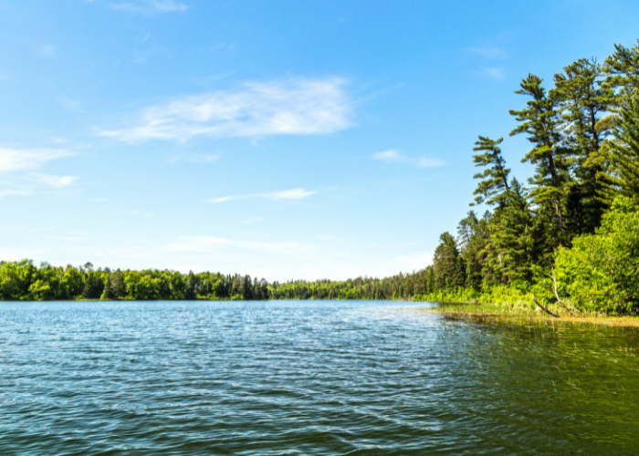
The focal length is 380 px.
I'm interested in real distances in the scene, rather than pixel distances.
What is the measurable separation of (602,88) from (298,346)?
4594 centimetres

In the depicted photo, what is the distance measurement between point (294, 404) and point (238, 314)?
62.5 meters

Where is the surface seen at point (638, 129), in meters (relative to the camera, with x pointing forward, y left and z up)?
(35.53, -29.66, 9.21)

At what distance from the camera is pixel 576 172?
5244cm

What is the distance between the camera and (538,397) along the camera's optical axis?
12.4 metres

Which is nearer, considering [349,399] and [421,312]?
[349,399]

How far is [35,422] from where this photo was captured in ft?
35.7

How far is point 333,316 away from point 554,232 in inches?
1375

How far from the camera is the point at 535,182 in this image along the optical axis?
51.2m

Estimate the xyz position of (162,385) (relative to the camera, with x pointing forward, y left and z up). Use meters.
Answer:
(14.91, 6.14, -6.14)

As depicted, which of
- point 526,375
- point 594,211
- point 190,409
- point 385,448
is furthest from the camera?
point 594,211

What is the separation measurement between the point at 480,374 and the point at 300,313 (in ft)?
197

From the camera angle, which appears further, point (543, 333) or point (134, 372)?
point (543, 333)

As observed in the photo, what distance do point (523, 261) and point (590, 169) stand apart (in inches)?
608

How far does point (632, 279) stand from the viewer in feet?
112

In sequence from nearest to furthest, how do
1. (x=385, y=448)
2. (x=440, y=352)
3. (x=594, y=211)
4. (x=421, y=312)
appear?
(x=385, y=448) < (x=440, y=352) < (x=594, y=211) < (x=421, y=312)

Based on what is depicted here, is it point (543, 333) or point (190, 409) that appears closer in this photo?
point (190, 409)

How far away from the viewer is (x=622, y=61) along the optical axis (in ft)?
133

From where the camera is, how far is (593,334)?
88.4 feet

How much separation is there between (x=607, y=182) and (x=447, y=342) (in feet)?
123

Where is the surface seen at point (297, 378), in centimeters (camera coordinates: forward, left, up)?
(1562, 91, -617)

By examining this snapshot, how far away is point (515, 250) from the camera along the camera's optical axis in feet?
187

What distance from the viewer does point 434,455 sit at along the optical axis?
829 cm
